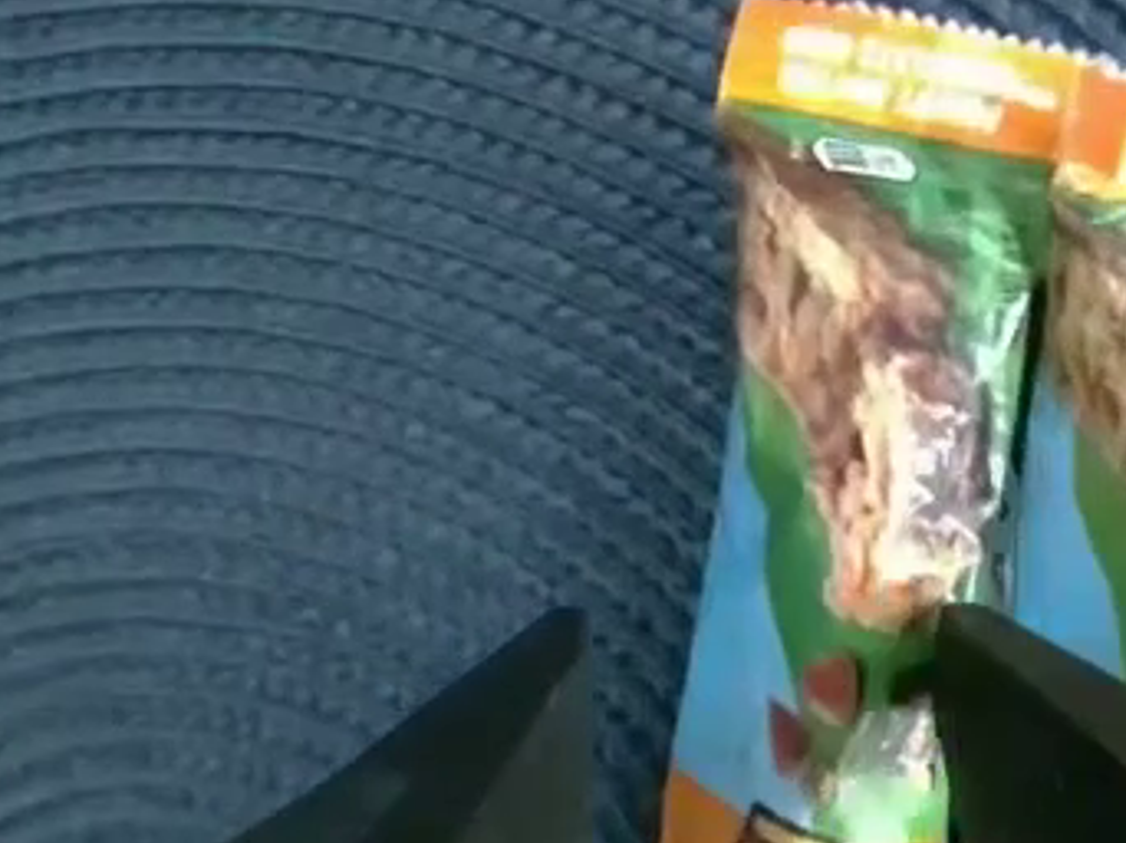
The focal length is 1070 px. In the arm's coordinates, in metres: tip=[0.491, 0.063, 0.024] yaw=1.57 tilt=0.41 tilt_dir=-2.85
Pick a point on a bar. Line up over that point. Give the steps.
Bar: at (860, 531)
Where the gripper would land: (767, 642)
Offset right in the image ≈ 0.009 m
Offset up in the image ≈ 0.011 m
Image right, in the arm's axes = (cos(yaw), sin(yaw)) = (cos(1.57), sin(1.57)) = (0.001, 1.000)
Image up, in the arm's axes = (-sin(yaw), cos(yaw)) = (-1.000, 0.001)
Move = offset right * image right + offset up * image up = 0.009 * (0.001, 1.000) + 0.011 * (-1.000, 0.001) = (-0.011, 0.009) m
Target = tip + move = (0.491, 0.063) + (-0.011, 0.009) = (0.480, 0.072) m
Length of the move = sqrt((-0.011)^2 + 0.009^2) = 0.014 m
Already lined up (within 0.02 m)? 0.014 < 0.02, so yes
